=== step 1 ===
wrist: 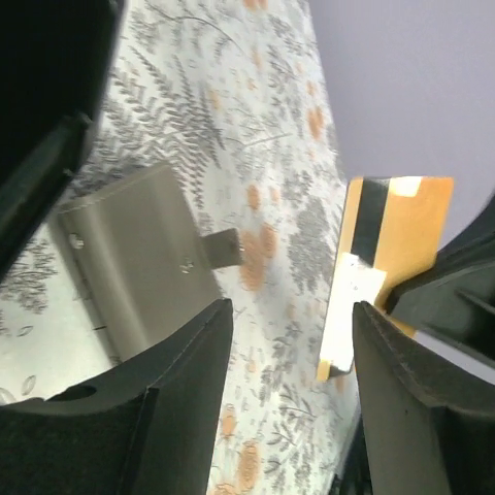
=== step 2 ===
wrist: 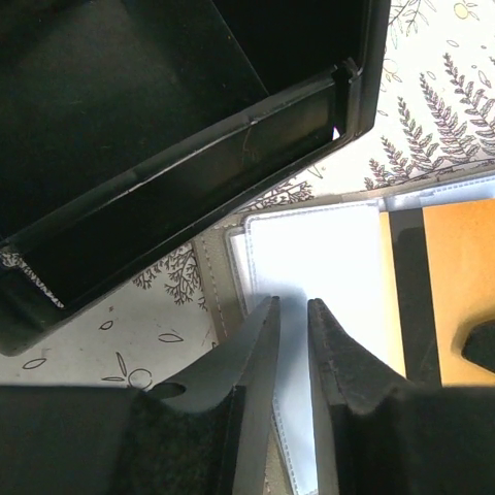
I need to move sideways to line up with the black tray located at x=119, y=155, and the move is 5.4 cm to the left.
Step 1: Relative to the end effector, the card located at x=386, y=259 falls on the right.
